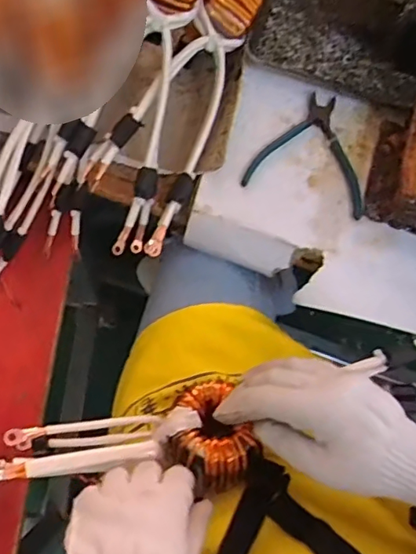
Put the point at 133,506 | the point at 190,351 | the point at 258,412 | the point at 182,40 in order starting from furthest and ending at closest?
1. the point at 182,40
2. the point at 190,351
3. the point at 258,412
4. the point at 133,506

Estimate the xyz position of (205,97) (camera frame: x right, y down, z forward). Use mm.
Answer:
(-3, -205, 606)

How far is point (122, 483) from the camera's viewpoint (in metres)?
0.407

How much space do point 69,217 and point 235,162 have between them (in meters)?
0.188

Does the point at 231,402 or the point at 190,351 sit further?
the point at 190,351

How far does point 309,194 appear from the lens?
0.569 metres

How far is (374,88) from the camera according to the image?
608 mm

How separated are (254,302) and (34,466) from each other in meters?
0.285

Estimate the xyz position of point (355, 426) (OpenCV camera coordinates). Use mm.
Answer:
(100, 102, 379)

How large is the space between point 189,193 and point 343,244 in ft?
0.550

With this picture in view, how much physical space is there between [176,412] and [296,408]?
11.2 centimetres

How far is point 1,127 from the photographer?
0.578 meters

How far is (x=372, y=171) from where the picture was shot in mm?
586

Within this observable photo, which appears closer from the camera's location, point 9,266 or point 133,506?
point 133,506

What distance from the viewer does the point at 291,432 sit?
0.399 m

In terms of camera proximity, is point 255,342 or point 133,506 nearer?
point 133,506

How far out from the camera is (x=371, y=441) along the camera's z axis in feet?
1.229

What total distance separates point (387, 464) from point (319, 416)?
52 millimetres

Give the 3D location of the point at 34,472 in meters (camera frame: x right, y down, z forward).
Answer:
(-0.136, 0.153, 0.427)

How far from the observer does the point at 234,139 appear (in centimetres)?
57.2

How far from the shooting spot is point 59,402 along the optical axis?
103.4 cm

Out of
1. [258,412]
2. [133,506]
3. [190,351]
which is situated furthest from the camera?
[190,351]

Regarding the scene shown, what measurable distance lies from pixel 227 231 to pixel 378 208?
6.46 inches
